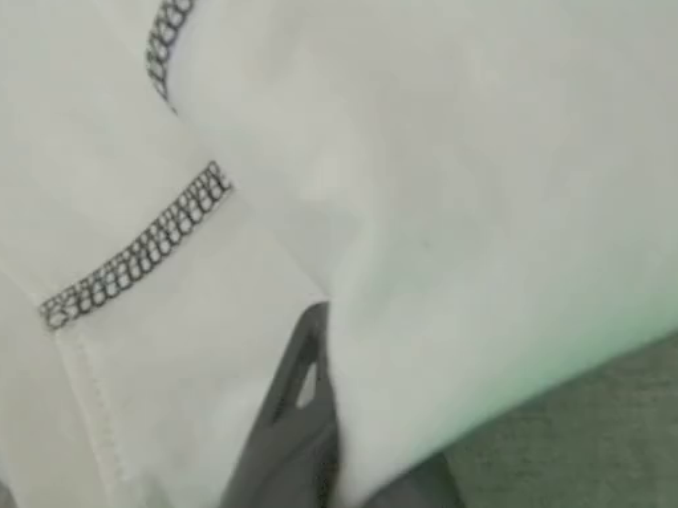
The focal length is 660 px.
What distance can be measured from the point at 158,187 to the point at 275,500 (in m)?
0.093

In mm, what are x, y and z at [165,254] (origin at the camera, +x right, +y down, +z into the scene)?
(-39, 0, 146)

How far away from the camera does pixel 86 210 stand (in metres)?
0.156

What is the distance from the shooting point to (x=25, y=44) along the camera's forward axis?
0.175 meters

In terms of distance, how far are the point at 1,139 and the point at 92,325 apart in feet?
0.200

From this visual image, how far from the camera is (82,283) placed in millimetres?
150

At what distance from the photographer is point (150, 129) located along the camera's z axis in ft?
0.518

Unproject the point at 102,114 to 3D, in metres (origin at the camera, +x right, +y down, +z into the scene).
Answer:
(-0.059, -0.035, 0.163)

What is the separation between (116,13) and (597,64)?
120 mm

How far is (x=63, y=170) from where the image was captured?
0.530 feet

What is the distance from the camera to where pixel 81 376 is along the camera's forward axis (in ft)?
0.470

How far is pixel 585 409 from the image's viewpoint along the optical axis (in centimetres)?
10.4

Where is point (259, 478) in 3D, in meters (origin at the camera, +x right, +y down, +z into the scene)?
(-0.010, 0.028, 0.081)

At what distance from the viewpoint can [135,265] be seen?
148 millimetres

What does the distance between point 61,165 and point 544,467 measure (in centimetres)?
13.0

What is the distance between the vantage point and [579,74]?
0.369 ft
